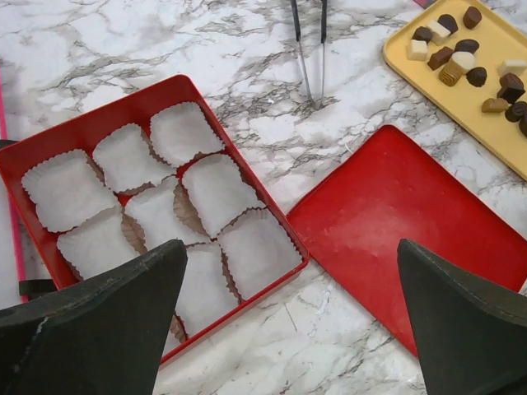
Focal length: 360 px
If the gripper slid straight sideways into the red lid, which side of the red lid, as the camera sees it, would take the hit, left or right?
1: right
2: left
2
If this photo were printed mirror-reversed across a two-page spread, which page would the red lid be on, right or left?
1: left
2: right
1
